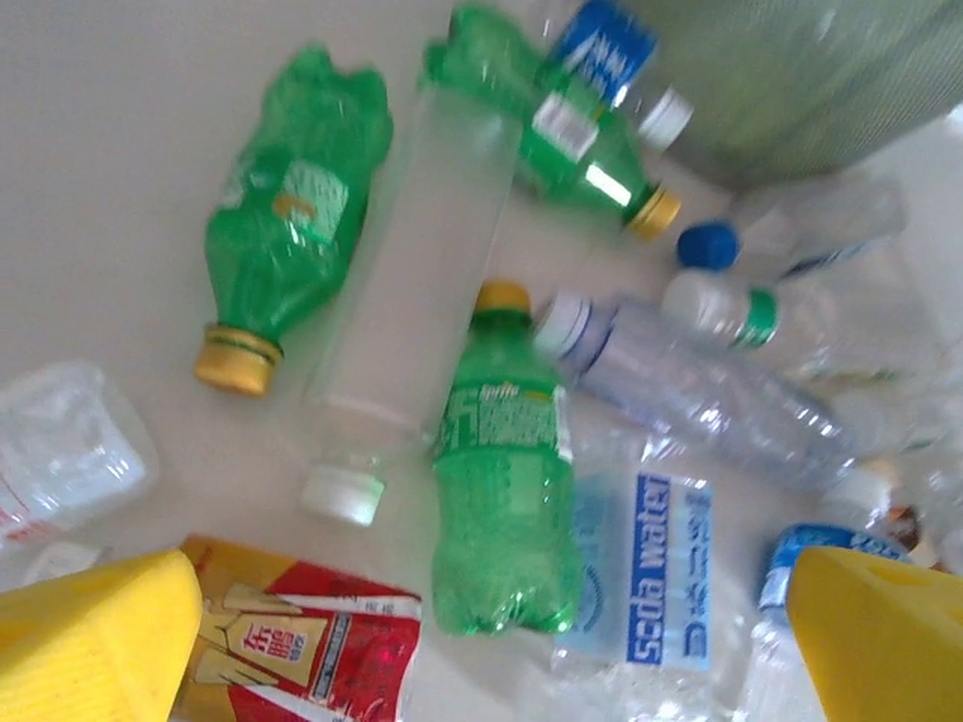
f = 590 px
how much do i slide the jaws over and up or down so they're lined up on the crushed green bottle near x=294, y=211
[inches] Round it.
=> 3 inches to the left and 1 inch up to line up with the crushed green bottle near x=294, y=211.
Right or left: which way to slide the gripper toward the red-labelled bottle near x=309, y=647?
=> I'd say left.
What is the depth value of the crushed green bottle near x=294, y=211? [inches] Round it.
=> I'd say 9 inches.
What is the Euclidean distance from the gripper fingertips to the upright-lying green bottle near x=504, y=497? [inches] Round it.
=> I estimate 6 inches.
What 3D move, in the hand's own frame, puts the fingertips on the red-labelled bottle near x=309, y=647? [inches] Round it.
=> Measured from the fingertips in the gripper's own frame, the red-labelled bottle near x=309, y=647 lies 2 inches to the left, 4 inches down and 3 inches forward.
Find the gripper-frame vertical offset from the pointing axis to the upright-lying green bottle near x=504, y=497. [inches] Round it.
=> The up/down move of the end effector in its own frame that lines it up with the upright-lying green bottle near x=504, y=497 is 3 inches down.
